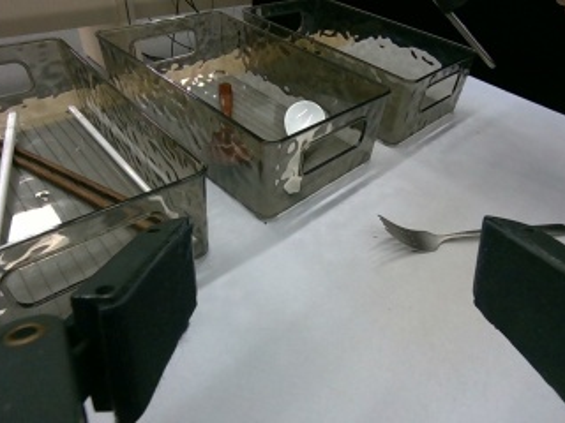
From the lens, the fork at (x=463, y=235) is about 0.315 meters away.
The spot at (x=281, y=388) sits 0.216 meters from the camera.
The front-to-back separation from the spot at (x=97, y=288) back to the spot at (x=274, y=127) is 0.351 meters.
